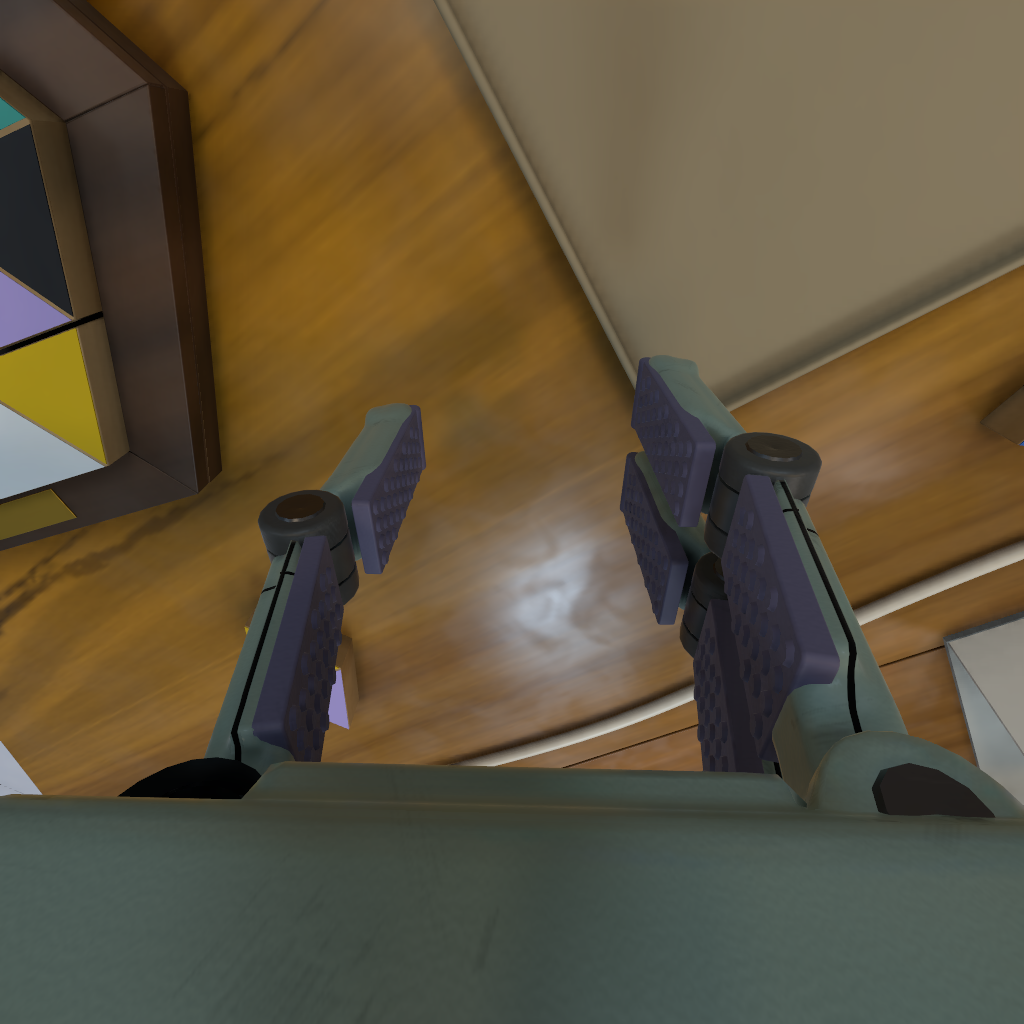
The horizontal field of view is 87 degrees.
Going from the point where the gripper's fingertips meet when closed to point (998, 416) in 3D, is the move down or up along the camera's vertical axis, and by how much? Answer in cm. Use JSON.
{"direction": "up", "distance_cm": 2.5}

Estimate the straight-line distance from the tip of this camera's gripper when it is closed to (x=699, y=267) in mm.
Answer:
99

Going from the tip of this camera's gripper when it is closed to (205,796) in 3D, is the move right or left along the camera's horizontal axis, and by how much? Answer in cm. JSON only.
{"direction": "left", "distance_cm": 3.3}

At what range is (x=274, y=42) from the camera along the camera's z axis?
14.8 centimetres

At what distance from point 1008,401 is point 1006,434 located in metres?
0.015

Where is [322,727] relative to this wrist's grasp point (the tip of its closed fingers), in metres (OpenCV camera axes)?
(-0.031, 0.042, -0.052)

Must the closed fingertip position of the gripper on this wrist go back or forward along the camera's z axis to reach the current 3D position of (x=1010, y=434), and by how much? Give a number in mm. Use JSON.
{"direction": "forward", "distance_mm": 61}

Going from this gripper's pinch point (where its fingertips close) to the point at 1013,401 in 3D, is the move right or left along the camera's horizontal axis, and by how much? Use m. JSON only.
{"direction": "right", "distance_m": 0.180}

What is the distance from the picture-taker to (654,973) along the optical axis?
1.15 inches

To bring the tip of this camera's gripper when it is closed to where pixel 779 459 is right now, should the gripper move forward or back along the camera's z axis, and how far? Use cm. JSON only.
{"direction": "back", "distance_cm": 4.6}

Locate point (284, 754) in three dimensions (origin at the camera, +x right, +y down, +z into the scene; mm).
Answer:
(-27, 28, 63)

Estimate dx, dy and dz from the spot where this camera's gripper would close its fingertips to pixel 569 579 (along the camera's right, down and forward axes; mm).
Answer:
(24, 43, 122)

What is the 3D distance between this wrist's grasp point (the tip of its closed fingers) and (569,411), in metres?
0.083

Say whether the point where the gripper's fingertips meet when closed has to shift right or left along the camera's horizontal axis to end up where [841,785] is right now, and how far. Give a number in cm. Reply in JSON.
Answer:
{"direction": "right", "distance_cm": 2.2}

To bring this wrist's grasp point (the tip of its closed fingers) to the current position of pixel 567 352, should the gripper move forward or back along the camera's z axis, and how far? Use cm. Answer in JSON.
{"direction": "forward", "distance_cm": 6.3}

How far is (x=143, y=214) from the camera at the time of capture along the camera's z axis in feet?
0.507

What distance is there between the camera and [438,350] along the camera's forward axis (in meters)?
0.194

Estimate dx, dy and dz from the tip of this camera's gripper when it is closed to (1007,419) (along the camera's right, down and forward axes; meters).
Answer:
(0.177, -0.023, 0.064)
